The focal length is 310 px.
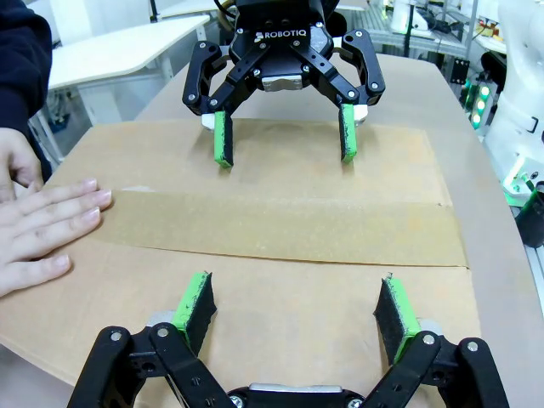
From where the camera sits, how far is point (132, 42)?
0.947m

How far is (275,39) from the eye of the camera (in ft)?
0.714

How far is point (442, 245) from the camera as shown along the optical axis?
6.73 inches

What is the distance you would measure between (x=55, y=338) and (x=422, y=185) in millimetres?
263

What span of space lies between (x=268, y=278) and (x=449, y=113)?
48.3 cm

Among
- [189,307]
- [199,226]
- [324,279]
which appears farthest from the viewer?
[199,226]

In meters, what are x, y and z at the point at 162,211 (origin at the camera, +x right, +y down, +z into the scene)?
(-0.077, 0.002, 0.209)

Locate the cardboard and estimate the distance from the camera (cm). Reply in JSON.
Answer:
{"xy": [281, 281], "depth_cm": 16.6}

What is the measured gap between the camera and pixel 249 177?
0.225 meters

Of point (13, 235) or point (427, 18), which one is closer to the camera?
point (13, 235)

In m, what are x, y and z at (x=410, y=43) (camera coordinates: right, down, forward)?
(0.643, -0.763, 1.193)

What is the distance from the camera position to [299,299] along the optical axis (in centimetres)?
15.7

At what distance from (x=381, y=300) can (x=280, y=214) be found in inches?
3.49

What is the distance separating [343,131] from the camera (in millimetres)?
210

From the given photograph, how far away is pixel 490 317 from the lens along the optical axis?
23.1cm

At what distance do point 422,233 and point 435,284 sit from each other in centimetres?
3.7

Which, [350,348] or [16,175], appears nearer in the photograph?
[350,348]

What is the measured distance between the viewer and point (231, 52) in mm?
225
